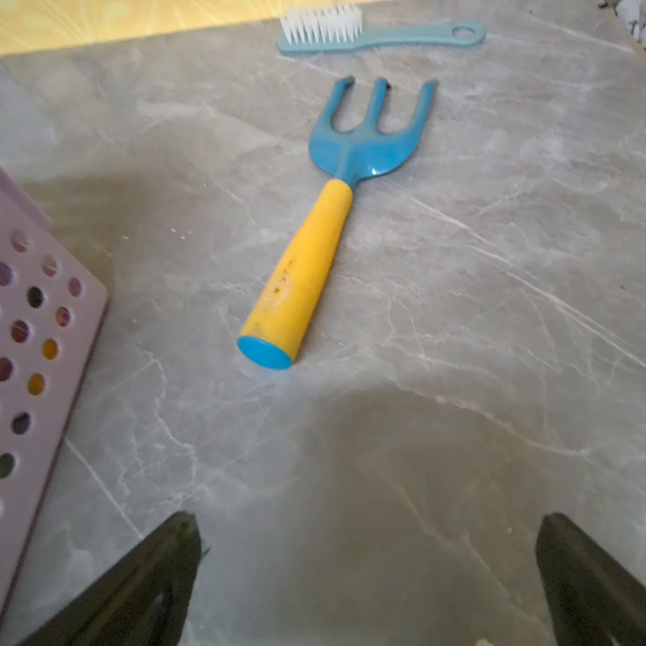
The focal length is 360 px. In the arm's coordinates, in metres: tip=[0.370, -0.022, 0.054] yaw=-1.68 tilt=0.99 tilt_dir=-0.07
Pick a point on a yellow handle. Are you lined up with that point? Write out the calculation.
Yellow handle: at (280, 317)
Where the gripper would land if lowered straight down: (369, 538)
Error right in the picture ≈ -0.037 m
Error up in the picture ≈ 0.078 m
Picture right, in the arm's axes = (cos(yaw), sin(yaw)) = (cos(-1.68), sin(-1.68)) = (-0.109, -0.994)
Picture up, in the arm's axes = (-sin(yaw), cos(yaw)) = (0.994, -0.109)
Move = error right · picture right + error up · picture up = -0.037 · (-0.109, -0.994) + 0.078 · (0.994, -0.109) = (0.082, 0.028) m
Goal = tip + move = (0.370, -0.022) + (0.082, 0.028) = (0.452, 0.006) m
Length of the move = √(0.082² + 0.028²) = 0.087 m
Lined up (within 0.02 m)? 0.087 ≥ 0.02, so no
